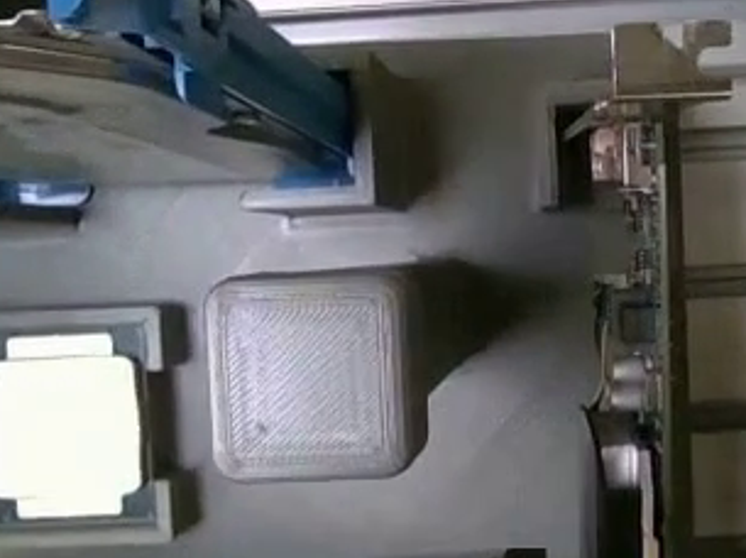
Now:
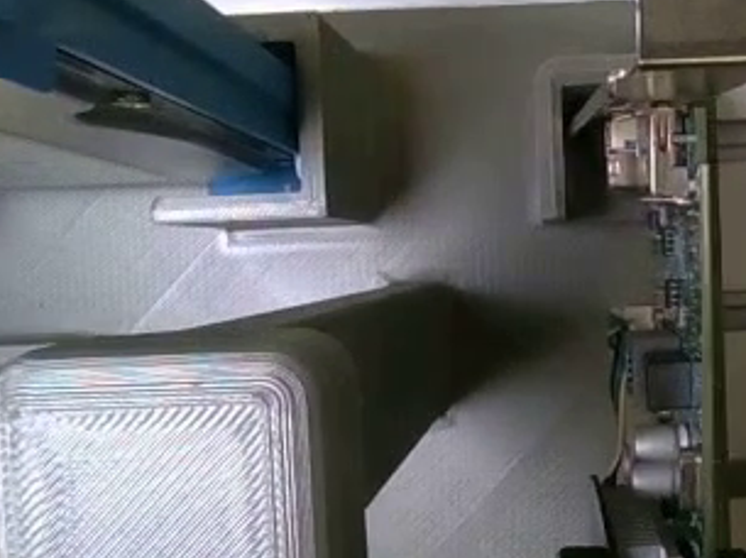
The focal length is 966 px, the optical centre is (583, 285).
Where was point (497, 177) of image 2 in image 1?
[505, 174]
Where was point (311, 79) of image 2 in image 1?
[363, 99]
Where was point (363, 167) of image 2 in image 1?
[398, 167]
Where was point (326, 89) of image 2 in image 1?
[374, 106]
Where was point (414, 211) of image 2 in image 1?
[438, 202]
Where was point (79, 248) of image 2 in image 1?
[169, 231]
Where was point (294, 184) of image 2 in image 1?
[345, 180]
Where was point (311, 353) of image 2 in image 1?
[398, 279]
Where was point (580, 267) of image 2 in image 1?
[571, 247]
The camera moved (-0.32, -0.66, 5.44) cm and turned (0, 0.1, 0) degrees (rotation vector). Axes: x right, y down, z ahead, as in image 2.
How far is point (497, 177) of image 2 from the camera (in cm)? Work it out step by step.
Match in image 1: (505, 174)
Lens distortion: small
Without the rotation = (505, 174) rotated by (0, -0.1, 0) degrees = (503, 174)
Disparity in x = 503 - 497 = 6 px, too small to triangulate
Depth by eye ≈ 21.7 cm
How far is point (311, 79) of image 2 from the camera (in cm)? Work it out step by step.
Match in image 1: (363, 99)
Lens distortion: small
Without the rotation = (363, 99) rotated by (0, -0.1, 0) degrees = (361, 99)
Disparity in x = 361 - 311 = 50 px
Pixels from centre = 361 - 583 = -222 px
Depth = (focal length · move right - pixels from centre · move ahead) / disparity = (966 · (-0.32) - (-222) · 5.44) / 50 = (-309.12 - (-1207.68)) / 50 = 898.56 / 50 = 18.0 cm
